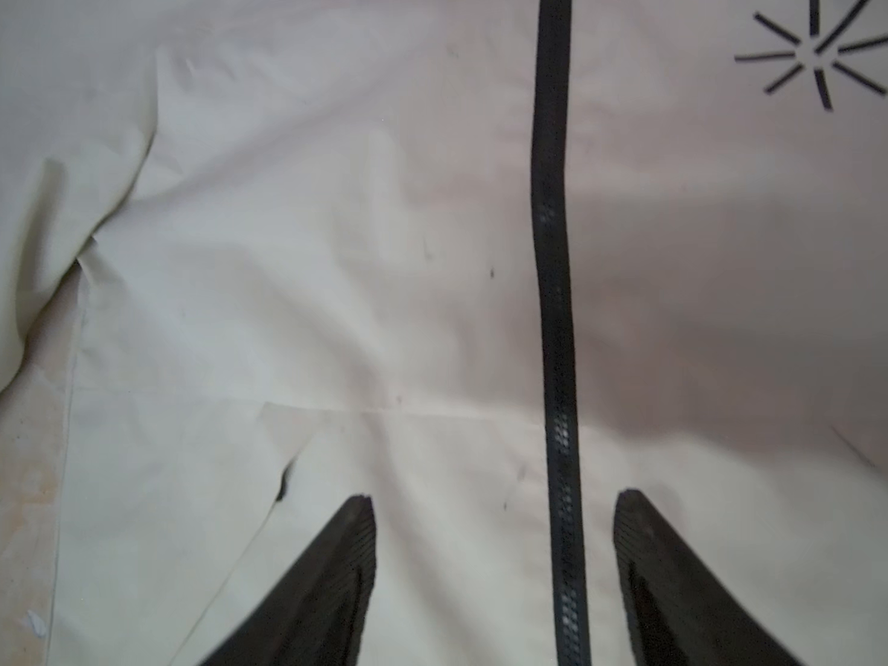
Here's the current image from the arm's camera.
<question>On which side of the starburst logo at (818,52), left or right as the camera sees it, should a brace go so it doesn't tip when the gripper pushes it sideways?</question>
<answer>right</answer>
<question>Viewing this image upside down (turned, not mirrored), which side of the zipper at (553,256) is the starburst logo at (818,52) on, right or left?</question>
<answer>left</answer>
